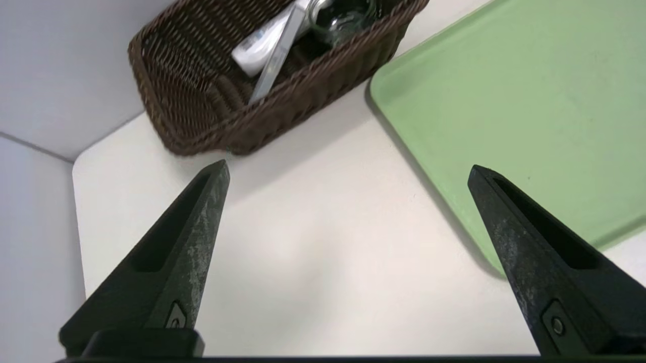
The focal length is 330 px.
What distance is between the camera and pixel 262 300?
0.331 m

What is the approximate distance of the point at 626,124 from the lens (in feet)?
0.951

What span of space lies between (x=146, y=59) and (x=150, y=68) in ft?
0.046

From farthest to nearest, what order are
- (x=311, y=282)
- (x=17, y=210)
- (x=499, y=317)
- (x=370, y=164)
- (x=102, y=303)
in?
(x=17, y=210), (x=370, y=164), (x=311, y=282), (x=499, y=317), (x=102, y=303)

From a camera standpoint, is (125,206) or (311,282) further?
(125,206)

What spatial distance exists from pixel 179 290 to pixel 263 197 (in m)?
0.298

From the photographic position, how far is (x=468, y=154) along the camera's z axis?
32.1cm

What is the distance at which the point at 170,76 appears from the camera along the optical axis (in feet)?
1.222

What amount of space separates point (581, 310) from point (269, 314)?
11.69 inches

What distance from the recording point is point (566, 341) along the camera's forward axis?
0.242ft

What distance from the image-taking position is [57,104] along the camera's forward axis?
0.417 meters

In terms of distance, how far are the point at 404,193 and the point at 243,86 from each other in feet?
0.816

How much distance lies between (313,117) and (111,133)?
320 mm

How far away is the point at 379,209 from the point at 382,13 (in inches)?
8.72

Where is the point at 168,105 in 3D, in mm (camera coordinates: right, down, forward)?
(-159, -81, 334)

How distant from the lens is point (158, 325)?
6.7cm

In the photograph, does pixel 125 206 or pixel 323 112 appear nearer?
pixel 323 112

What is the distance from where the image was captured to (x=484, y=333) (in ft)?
0.880

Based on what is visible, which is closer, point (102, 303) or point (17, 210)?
point (102, 303)

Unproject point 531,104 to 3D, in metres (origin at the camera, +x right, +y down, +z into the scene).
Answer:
(0.207, -0.079, 0.320)

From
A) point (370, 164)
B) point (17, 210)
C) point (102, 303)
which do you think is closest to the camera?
point (102, 303)

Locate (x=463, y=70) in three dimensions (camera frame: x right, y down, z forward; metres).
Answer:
(0.154, -0.124, 0.354)

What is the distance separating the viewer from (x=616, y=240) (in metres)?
0.261
